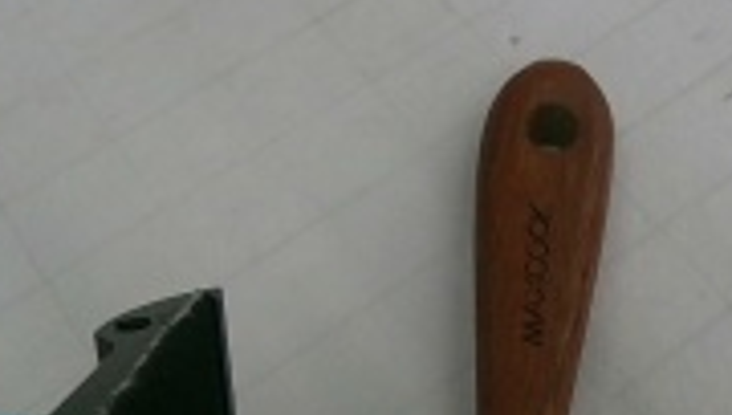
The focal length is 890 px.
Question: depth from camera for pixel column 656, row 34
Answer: Roughly 17.7 centimeters from the viewpoint.

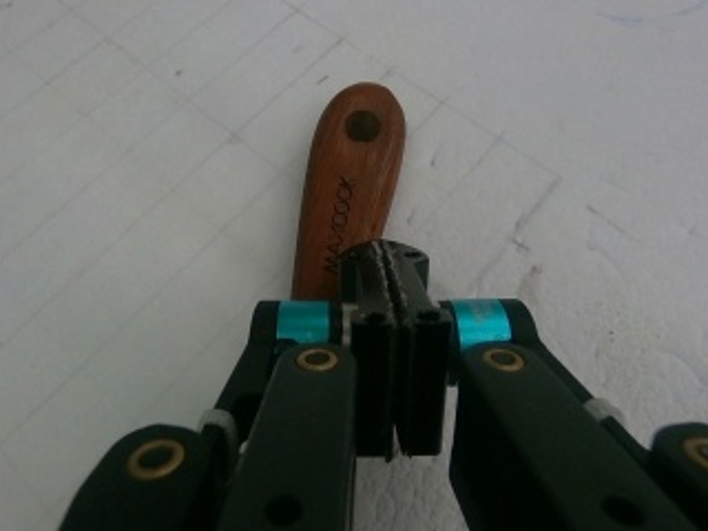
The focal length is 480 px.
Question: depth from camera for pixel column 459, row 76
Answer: Roughly 14.6 centimeters from the viewpoint.

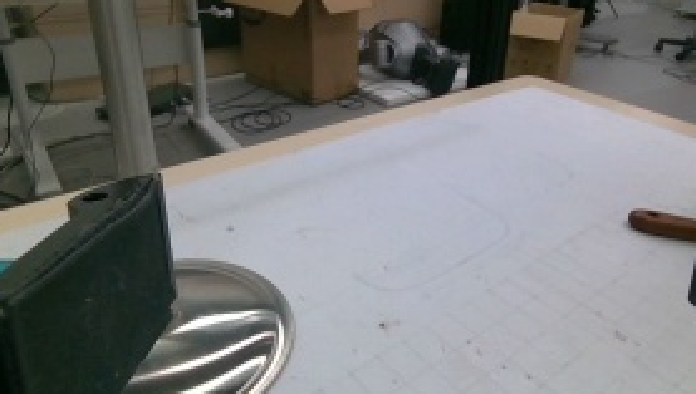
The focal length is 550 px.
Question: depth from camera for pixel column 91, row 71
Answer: Roughly 198.0 centimeters from the viewpoint.

